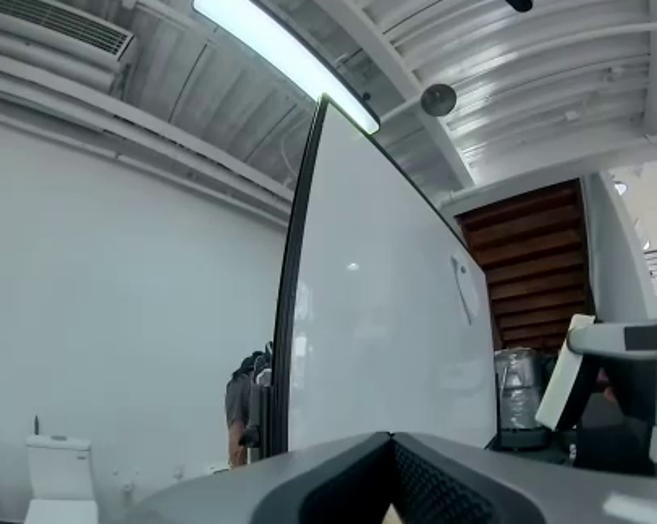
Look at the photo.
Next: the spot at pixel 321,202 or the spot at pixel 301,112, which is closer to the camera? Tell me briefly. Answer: It's the spot at pixel 321,202.
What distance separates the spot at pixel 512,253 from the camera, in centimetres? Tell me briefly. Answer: 217 cm, roughly.
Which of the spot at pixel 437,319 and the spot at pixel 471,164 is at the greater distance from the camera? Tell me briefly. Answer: It would be the spot at pixel 471,164.
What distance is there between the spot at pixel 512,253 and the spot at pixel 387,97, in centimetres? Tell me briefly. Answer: Straight line: 197 cm.
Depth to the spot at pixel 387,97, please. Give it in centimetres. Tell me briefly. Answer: It's 156 cm away.
